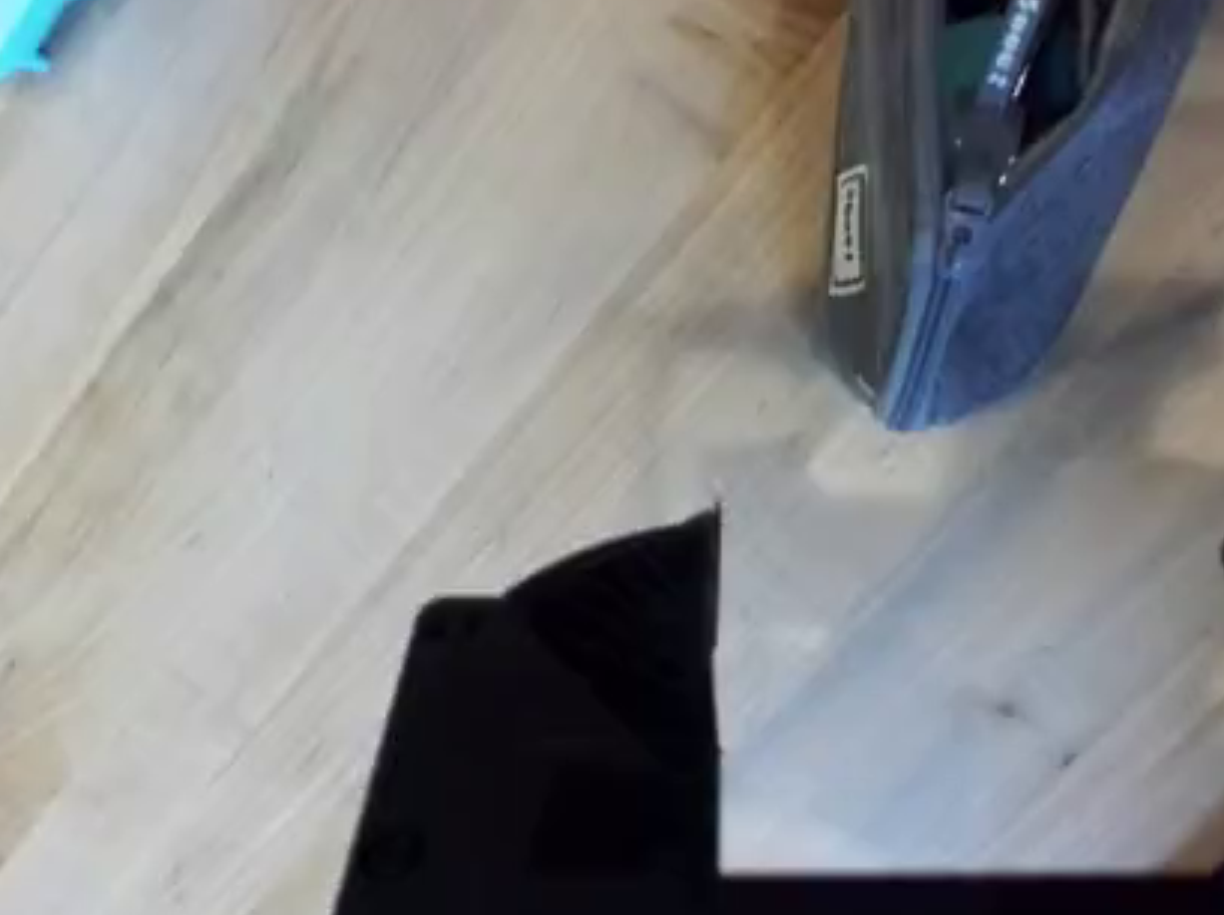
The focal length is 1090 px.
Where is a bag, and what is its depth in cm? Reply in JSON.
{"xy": [1016, 58], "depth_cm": 27.2}
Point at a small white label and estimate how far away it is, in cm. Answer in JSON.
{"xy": [848, 189], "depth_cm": 33.1}
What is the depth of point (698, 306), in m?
0.382
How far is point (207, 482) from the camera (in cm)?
42.2
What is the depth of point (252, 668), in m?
0.428
